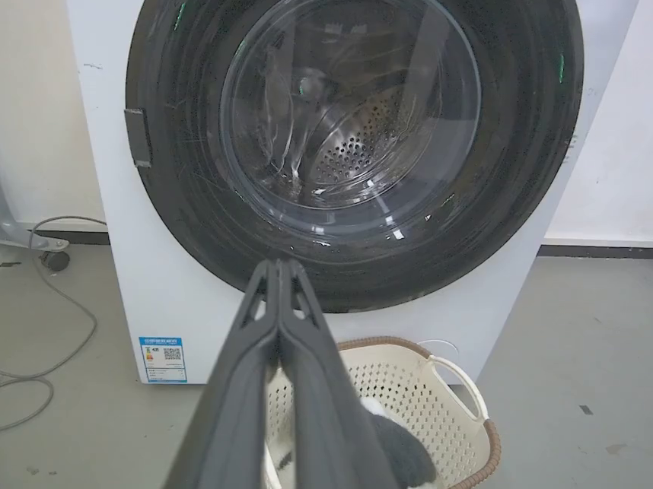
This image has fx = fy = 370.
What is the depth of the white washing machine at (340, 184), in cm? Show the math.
Actual size ≈ 60.1 cm
Opposite edges: (100, 184), (564, 184)
Apparent size = 564 − 100 = 464 px
Distance from the camera = focal length × actual size / apparent size = 370 × 60.1 / 464 = 47.9 cm
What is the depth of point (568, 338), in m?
0.853
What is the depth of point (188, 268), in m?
0.533
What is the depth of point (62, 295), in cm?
91.5
